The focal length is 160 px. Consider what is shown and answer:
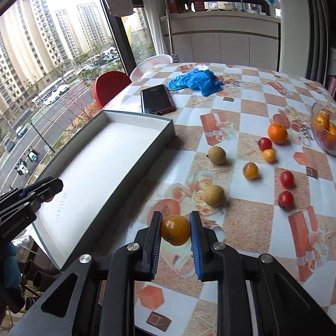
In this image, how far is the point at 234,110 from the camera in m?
0.30

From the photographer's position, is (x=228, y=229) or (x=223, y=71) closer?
(x=228, y=229)

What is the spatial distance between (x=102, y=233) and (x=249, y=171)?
0.21 m

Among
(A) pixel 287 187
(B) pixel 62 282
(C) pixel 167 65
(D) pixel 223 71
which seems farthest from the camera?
(C) pixel 167 65

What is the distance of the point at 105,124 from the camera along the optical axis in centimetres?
37.0

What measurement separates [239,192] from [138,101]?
0.36 meters

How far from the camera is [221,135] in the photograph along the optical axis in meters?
0.26

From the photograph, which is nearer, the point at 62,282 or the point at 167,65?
the point at 62,282

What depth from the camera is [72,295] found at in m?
0.04

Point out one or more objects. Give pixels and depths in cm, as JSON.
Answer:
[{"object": "white box", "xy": [127, 137], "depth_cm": 31.3}, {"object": "orange-yellow fruit", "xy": [176, 230], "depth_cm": 10.1}, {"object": "crumpled blue glove", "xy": [197, 81], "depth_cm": 35.7}, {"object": "phone", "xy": [157, 99], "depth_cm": 37.8}]

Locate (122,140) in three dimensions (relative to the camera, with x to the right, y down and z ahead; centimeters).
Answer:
(-9.2, -5.7, 31.1)

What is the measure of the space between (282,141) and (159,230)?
24.6 cm

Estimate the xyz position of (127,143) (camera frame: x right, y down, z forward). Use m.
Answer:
(-0.080, -0.048, 0.301)

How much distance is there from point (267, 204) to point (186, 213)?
107 millimetres

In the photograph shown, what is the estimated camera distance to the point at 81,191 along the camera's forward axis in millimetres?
248

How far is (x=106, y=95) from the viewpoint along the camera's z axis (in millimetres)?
901

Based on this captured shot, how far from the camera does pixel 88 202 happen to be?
9.10 inches

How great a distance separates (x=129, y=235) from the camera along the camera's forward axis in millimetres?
190
